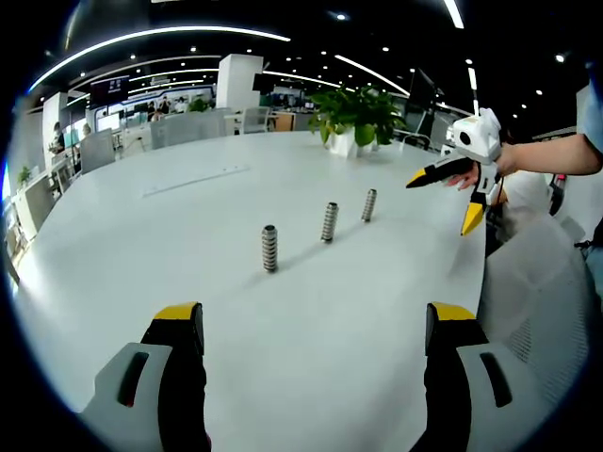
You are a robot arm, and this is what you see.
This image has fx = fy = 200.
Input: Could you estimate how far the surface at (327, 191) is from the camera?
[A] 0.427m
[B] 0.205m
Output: [A]
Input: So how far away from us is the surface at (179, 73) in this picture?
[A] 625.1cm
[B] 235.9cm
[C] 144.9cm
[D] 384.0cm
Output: [D]
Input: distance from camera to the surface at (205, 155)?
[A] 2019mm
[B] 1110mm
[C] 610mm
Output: [C]
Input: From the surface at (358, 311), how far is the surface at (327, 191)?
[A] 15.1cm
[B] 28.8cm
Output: [B]
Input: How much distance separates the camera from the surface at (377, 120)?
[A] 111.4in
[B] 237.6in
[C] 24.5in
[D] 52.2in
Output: [C]
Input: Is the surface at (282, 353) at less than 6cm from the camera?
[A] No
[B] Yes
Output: [A]
